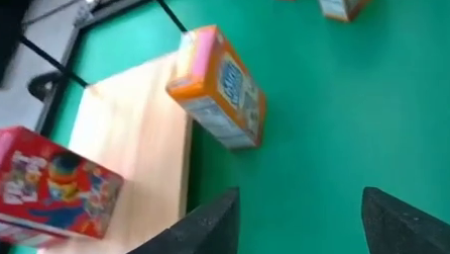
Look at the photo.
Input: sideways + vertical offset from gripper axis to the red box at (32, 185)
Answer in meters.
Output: 0.23 meters to the left, 0.08 meters down
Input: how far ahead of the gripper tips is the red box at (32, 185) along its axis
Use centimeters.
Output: roughly 16 centimeters
